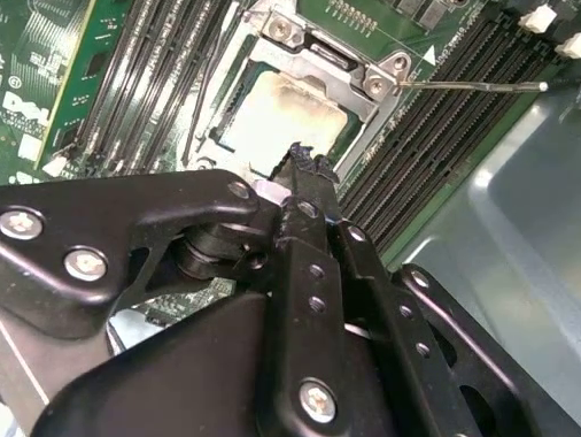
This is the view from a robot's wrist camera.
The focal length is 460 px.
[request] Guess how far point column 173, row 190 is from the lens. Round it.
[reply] ~10 centimetres
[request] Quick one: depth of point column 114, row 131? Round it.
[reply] ~20 centimetres
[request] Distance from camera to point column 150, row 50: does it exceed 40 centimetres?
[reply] no
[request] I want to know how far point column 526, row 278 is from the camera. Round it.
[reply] ~17 centimetres
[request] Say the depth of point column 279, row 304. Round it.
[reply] ~8 centimetres
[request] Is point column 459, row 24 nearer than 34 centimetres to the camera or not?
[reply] yes
